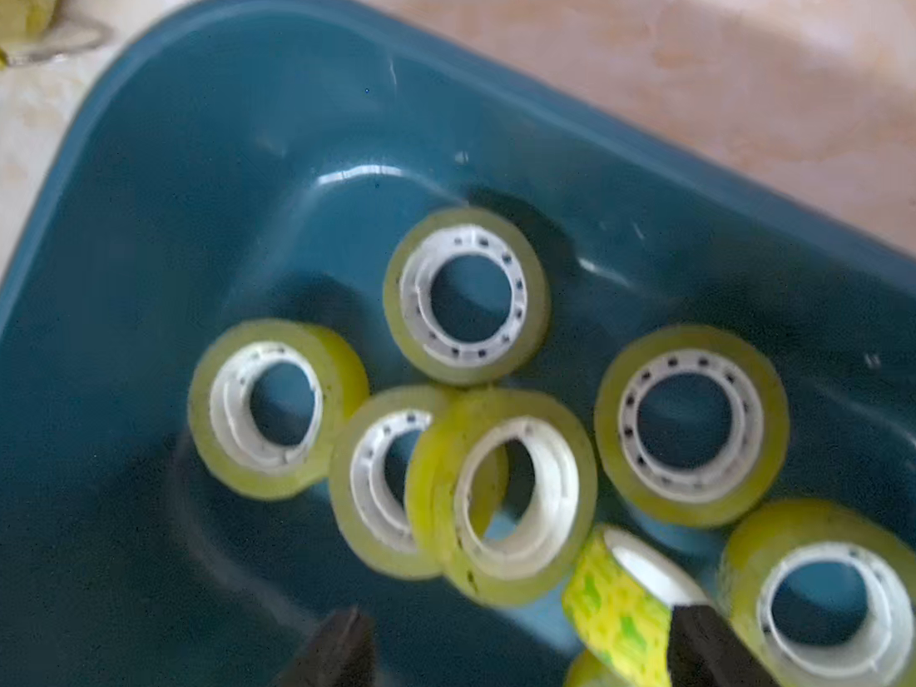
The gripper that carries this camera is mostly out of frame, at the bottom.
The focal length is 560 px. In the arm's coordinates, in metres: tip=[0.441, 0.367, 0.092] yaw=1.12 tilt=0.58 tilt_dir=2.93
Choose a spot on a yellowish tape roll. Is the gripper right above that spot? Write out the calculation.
Yellowish tape roll: pixel (860, 682)
Where the gripper would land: (539, 576)
Error right in the picture ≈ 0.080 m
Error up in the picture ≈ -0.025 m
Picture right, in the arm's axes = (cos(yaw), sin(yaw)) = (cos(1.12), sin(1.12)) = (0.436, 0.900)
Picture up, in the arm's axes = (-sin(yaw), cos(yaw)) = (-0.900, 0.436)
Move = error right × picture right + error up × picture up = 0.080 × (0.436, 0.900) + (-0.025) × (-0.900, 0.436) = (0.057, 0.061) m
New position = tip + move = (0.441, 0.367) + (0.057, 0.061) = (0.498, 0.428) m
Distance to move = √(0.057² + 0.061²) = 0.083 m
Lined up (within 0.02 m)? 0.083 ≥ 0.02, so no
